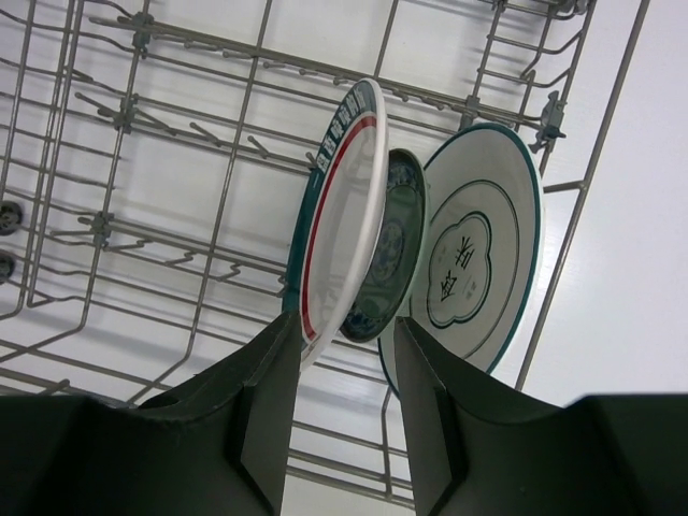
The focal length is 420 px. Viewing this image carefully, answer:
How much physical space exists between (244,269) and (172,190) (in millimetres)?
107

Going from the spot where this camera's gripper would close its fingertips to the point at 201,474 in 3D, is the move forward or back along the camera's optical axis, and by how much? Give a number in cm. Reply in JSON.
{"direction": "back", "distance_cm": 9.2}

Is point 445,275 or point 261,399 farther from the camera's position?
point 445,275

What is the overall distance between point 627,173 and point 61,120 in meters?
0.560

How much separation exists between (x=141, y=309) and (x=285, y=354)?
0.381 m

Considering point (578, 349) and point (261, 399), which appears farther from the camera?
point (578, 349)

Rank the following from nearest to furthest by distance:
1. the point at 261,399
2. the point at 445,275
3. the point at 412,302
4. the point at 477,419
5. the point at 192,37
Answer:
1. the point at 477,419
2. the point at 261,399
3. the point at 445,275
4. the point at 412,302
5. the point at 192,37

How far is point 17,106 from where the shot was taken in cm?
42.2

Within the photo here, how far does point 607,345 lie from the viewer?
42.0 cm

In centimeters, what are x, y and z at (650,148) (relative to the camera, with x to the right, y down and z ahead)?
(28.8, -11.0, 40.2)

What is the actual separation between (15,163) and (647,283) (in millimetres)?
647

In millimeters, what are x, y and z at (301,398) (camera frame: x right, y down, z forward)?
(-52, 140, 437)

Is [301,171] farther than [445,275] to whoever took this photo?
Yes

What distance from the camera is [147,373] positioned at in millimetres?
442

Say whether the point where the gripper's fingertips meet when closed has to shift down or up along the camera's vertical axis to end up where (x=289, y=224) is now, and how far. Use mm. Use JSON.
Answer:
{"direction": "up", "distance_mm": 61}

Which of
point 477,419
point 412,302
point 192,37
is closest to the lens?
point 477,419

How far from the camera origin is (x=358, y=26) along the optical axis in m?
0.403

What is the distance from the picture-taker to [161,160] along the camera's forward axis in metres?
0.422

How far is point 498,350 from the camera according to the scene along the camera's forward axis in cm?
23.3

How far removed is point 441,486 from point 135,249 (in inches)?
16.97

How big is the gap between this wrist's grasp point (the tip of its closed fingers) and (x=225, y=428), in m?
0.087

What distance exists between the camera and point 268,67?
0.406 meters

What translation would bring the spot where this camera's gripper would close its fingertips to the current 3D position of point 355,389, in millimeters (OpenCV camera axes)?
(6, 108, 285)

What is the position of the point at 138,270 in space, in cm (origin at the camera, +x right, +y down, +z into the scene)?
(-22.0, 0.7, 43.2)

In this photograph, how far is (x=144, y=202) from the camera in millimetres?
426

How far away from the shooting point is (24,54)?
0.416 metres

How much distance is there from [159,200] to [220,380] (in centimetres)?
38.8
